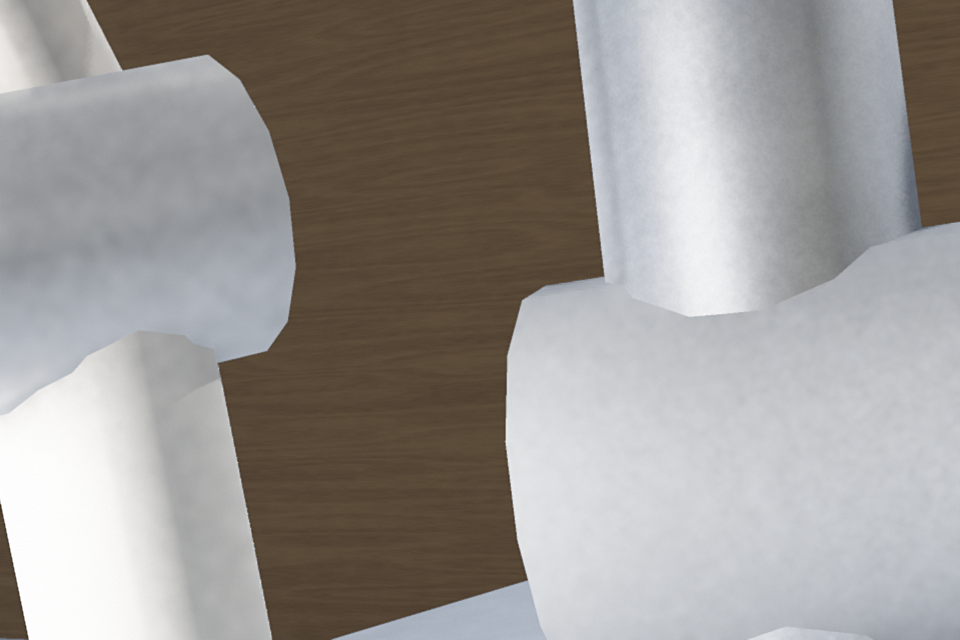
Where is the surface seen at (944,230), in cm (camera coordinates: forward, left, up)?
(66.2, -10.7, 2.1)

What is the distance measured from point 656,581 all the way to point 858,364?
2.64 inches

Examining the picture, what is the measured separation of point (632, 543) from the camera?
644 mm

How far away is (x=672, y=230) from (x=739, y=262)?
1.8 centimetres

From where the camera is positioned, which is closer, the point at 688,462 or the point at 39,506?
the point at 39,506

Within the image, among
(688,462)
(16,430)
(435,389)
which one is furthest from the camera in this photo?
(435,389)

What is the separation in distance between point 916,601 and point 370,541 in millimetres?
4546

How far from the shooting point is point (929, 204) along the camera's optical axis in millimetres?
4207

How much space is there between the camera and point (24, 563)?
0.492m

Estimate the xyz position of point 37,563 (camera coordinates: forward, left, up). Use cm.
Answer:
(48.8, 7.5, -4.1)

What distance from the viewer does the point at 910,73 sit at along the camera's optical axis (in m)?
4.182

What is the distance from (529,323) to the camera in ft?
2.205

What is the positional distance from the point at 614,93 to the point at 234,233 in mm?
208

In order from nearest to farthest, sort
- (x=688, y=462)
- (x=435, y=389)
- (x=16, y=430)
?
(x=16, y=430)
(x=688, y=462)
(x=435, y=389)

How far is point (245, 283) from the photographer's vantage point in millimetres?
486

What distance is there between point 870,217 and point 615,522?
92mm

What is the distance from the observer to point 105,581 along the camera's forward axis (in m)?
0.483

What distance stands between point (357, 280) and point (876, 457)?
4430mm

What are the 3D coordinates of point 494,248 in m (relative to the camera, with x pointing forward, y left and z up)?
(4.809, -0.024, 0.120)

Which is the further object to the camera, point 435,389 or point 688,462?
point 435,389

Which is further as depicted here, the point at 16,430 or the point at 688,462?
the point at 688,462

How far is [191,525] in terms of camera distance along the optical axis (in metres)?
0.486

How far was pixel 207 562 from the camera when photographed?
488 mm
